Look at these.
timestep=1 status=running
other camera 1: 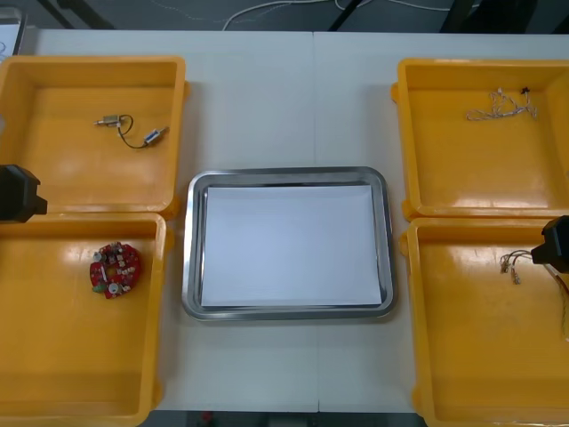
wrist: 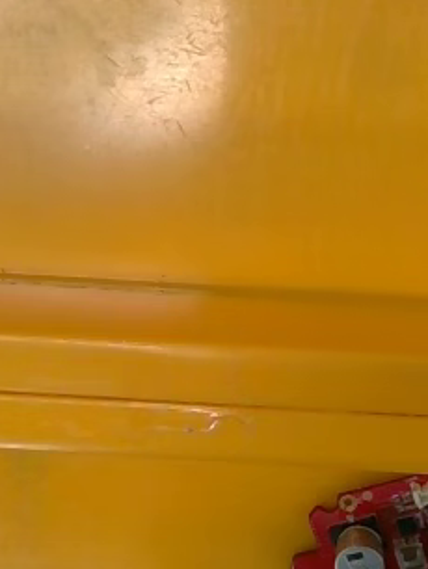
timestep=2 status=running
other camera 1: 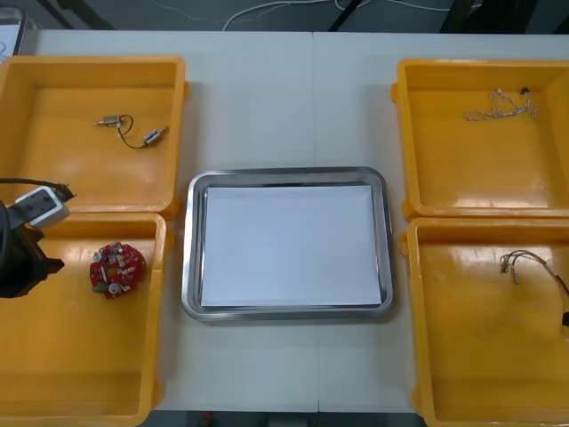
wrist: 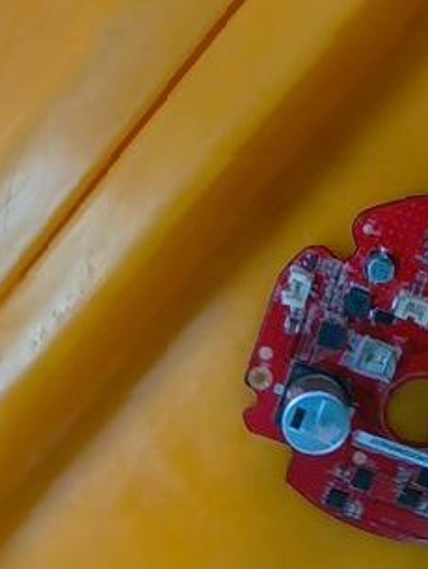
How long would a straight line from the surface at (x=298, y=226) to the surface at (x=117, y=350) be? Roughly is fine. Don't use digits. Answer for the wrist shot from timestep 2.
fifty-seven millimetres
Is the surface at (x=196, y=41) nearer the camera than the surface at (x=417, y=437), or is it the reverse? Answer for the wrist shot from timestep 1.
the surface at (x=417, y=437)
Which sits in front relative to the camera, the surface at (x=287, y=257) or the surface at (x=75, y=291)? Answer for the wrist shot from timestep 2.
the surface at (x=75, y=291)
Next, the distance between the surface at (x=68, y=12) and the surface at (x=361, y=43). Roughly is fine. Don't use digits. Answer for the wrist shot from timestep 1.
eighty-eight millimetres
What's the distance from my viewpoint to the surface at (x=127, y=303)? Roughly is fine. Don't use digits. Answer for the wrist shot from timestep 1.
two hundred seventeen millimetres
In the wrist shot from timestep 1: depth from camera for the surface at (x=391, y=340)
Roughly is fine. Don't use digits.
one hundred eighty-seven millimetres
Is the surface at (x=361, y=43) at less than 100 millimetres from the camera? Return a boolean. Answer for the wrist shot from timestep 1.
false
